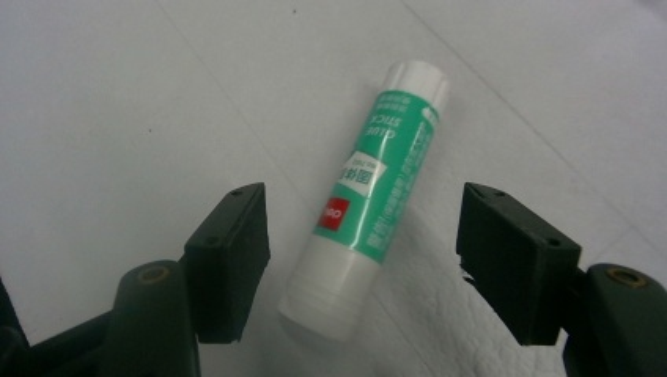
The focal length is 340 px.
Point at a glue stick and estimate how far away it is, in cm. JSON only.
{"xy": [370, 201], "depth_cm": 10.7}
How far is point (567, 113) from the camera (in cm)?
14.0
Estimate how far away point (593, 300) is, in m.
0.06
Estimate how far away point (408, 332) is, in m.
0.12
